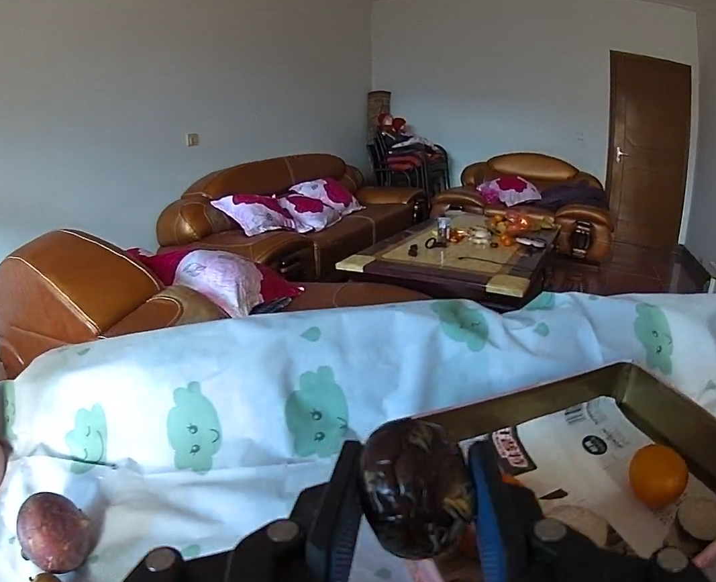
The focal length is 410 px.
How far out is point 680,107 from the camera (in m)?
2.96

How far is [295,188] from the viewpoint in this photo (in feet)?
9.77

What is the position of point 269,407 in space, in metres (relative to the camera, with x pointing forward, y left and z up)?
(0.264, 0.061, -0.077)

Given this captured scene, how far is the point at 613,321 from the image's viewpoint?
0.949ft

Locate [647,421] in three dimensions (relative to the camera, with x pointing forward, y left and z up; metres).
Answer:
(0.233, -0.210, -0.090)

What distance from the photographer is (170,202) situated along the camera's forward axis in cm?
250.7

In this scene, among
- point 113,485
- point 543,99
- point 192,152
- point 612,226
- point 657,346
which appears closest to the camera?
point 113,485

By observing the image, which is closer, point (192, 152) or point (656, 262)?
point (192, 152)

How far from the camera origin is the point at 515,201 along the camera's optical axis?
10.659 ft

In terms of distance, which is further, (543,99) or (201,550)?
(543,99)

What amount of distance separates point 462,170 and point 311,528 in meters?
4.56

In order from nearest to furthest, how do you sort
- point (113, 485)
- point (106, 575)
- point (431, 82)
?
point (106, 575) < point (113, 485) < point (431, 82)

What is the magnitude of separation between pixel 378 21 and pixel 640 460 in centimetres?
513.2

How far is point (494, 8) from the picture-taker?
11.537 ft

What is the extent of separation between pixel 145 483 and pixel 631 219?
4605 millimetres

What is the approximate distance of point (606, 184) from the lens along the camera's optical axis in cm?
362.6

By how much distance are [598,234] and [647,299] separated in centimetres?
309.0

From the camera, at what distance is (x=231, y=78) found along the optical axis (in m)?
2.74

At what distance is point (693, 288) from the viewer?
8.554 feet

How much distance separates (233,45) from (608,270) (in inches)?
138.12

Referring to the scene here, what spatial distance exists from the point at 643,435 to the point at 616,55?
4563 millimetres

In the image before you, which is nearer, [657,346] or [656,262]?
[657,346]

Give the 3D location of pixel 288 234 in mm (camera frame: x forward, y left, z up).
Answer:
(2233, 386, 314)
